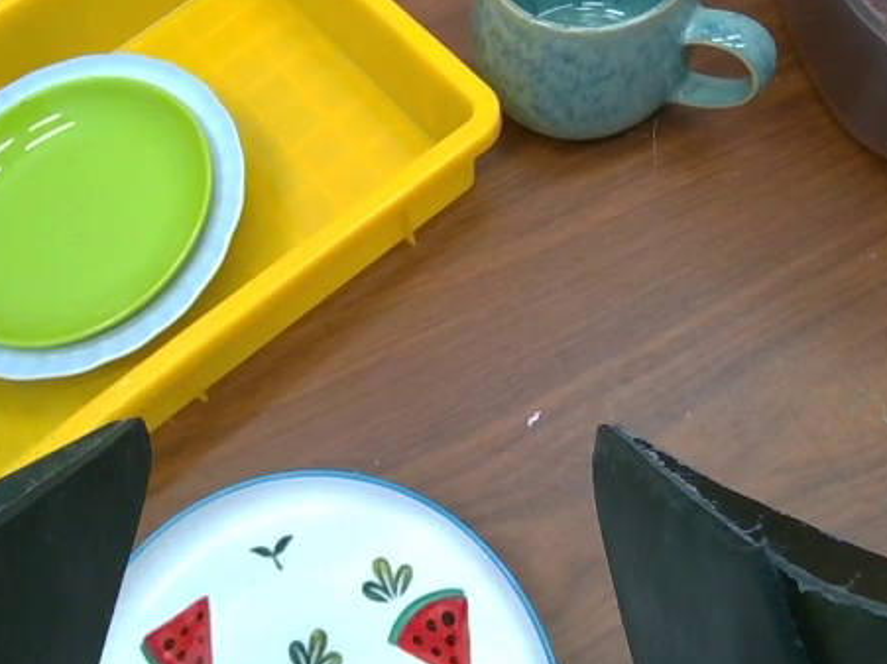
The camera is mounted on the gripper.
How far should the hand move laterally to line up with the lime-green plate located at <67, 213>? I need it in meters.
0.159 m left
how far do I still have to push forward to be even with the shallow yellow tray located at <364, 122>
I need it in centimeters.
27.2 cm
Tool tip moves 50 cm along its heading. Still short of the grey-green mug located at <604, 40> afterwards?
no
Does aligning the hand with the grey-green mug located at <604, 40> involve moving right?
yes
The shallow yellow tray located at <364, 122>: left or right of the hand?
left
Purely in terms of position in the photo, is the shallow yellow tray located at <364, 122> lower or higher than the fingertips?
higher
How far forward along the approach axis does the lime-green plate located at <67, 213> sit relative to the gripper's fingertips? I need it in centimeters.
21.0 cm
